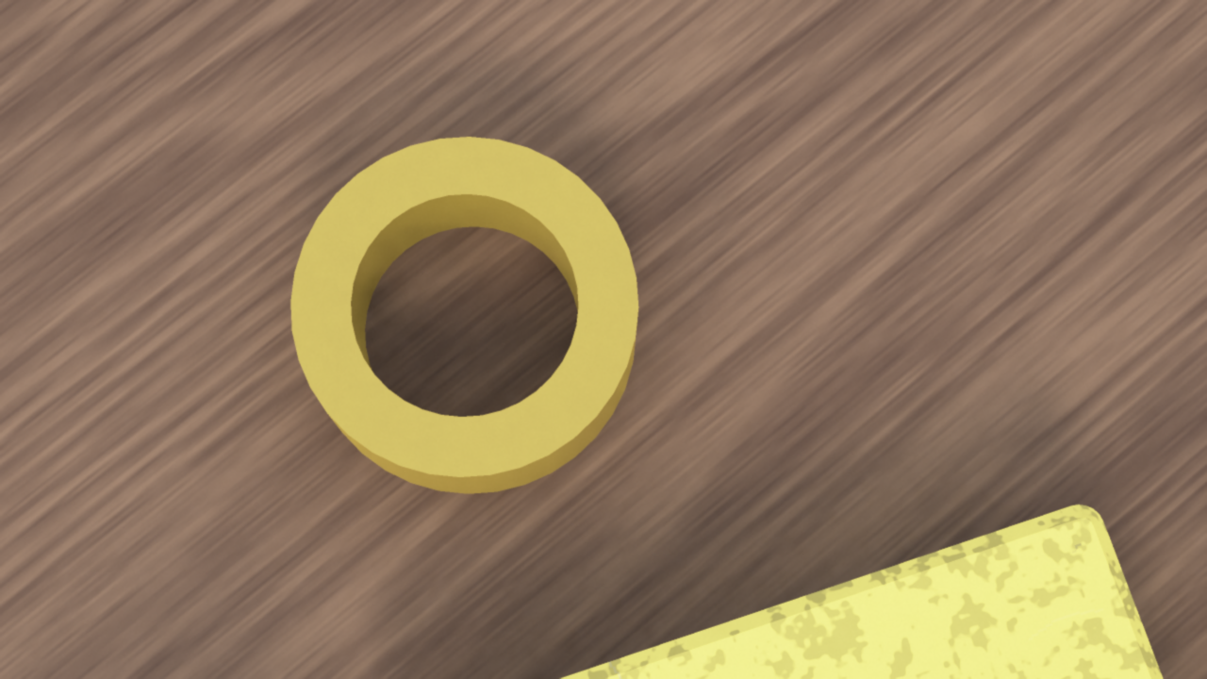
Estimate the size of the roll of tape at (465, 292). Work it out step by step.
Physical size ≈ 5.0 cm
Edges: (446, 490), (481, 137)
Size in the image = √((481 - 446)² + (490 - 137)²) = 355 px
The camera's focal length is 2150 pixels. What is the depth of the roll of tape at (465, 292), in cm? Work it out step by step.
Distance = focal length × physical size / size in the image = 2150 × 5.0 / 355 = 30.3 cm
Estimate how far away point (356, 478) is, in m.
0.32
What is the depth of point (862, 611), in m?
0.29
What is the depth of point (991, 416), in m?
0.32
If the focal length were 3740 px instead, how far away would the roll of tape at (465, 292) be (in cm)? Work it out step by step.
Distance = focal length × physical size / size in the image = 3740 × 5.0 / 355 = 52.7 cm
